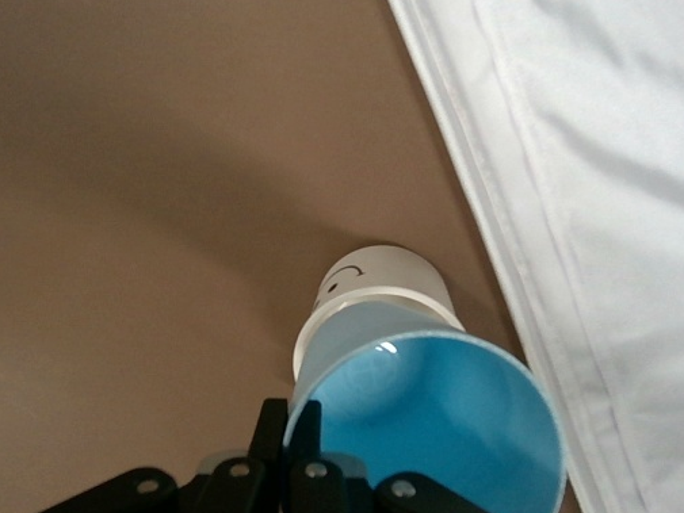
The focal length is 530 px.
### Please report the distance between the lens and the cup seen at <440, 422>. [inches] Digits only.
8.6

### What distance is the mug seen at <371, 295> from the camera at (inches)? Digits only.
9.4

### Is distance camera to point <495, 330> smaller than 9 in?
No

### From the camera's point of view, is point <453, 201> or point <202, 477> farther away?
point <453, 201>

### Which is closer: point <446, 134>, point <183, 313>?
point <446, 134>

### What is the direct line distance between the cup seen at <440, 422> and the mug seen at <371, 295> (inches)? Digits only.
2.4

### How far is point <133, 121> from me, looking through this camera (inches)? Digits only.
13.1

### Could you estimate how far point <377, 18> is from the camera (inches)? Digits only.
11.9

